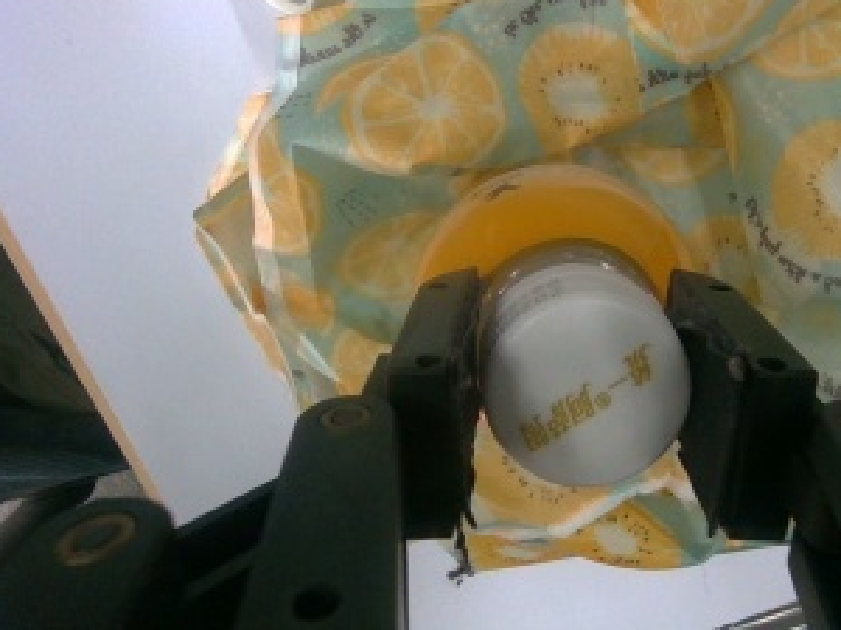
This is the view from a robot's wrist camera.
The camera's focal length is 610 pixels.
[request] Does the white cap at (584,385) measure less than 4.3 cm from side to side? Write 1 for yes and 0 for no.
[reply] 1
